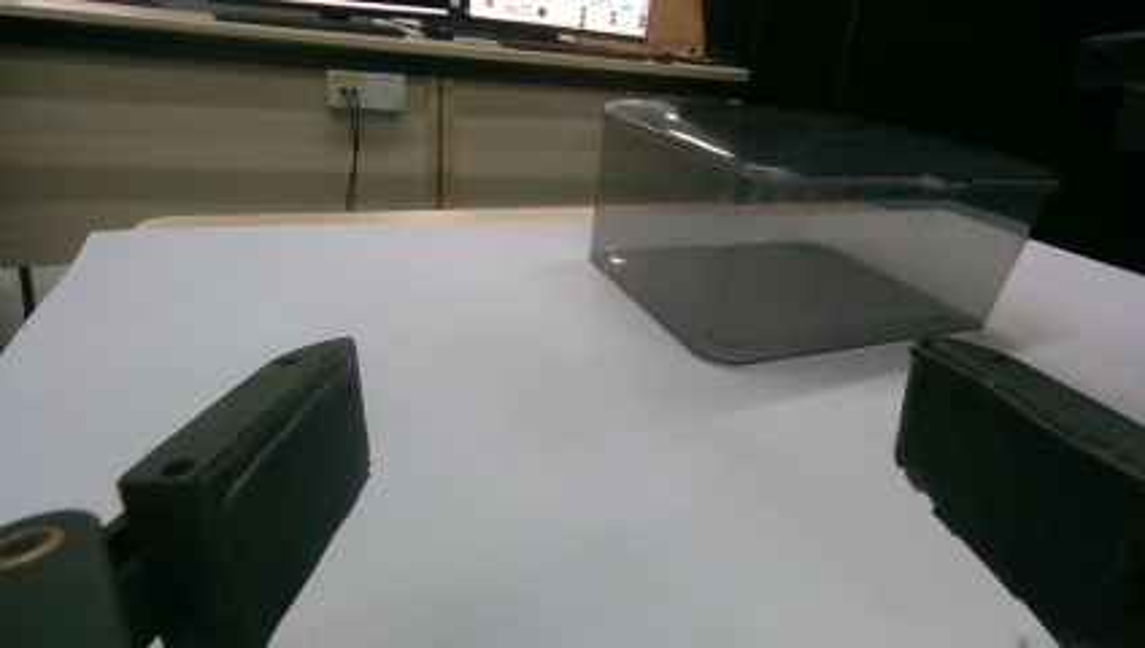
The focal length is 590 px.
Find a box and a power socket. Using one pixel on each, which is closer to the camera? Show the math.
Box: pixel (808, 230), depth ≈ 27.3 cm
Power socket: pixel (363, 90), depth ≈ 131.8 cm
Depths: 27.3 < 131.8
Closer to the camera: box
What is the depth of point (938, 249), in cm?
31.6
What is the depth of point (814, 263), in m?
0.284
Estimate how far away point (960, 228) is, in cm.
31.4
